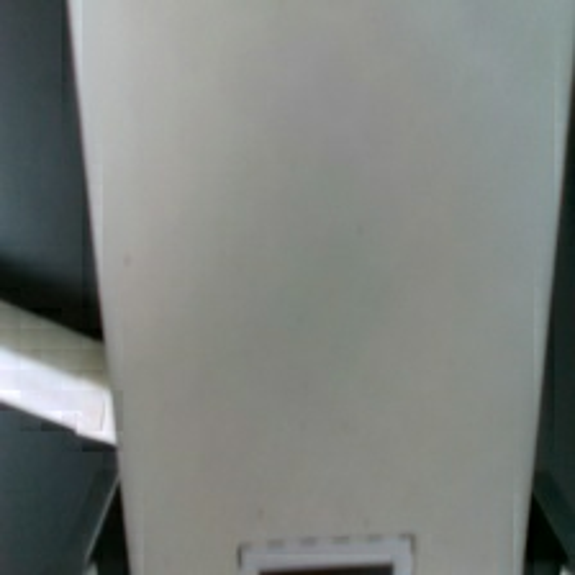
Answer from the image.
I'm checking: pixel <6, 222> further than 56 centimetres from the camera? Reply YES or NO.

NO.

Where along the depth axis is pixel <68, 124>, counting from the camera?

Approximately 23.3 centimetres.

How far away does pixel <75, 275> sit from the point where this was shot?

Approximately 25.1 centimetres.

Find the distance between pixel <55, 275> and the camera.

Approximately 25.1 centimetres.

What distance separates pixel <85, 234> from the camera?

Approximately 24.7 centimetres.

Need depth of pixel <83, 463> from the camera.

Approximately 27.7 centimetres.

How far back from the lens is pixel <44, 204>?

Approximately 24.2 centimetres.

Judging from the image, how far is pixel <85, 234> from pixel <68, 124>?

Approximately 3.8 centimetres.

